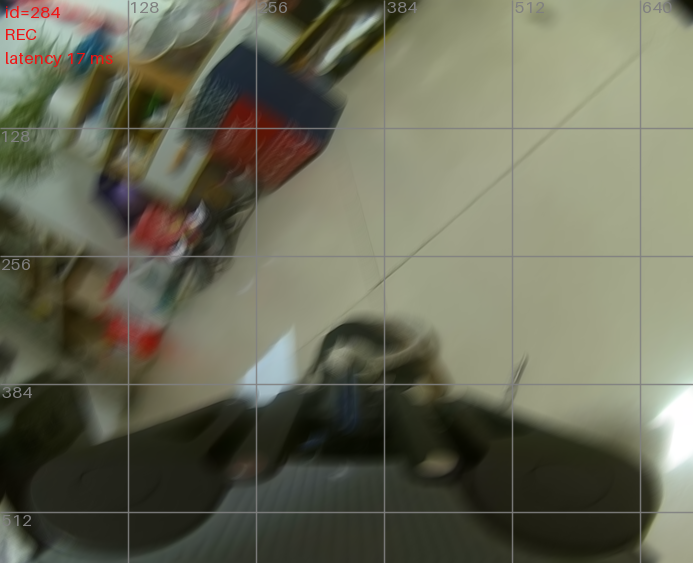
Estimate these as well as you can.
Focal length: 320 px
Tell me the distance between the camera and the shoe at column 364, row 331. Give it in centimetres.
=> around 21.5 cm
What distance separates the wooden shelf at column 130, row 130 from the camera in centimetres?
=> around 94.1 cm
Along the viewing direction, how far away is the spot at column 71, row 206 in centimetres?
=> around 126.3 cm
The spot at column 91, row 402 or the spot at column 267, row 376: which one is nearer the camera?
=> the spot at column 267, row 376
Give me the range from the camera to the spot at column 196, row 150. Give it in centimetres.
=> around 98.1 cm
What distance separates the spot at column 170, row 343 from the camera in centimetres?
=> around 119.4 cm
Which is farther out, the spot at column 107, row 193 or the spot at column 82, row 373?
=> the spot at column 82, row 373
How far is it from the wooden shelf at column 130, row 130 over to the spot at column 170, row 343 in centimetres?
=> around 89.0 cm
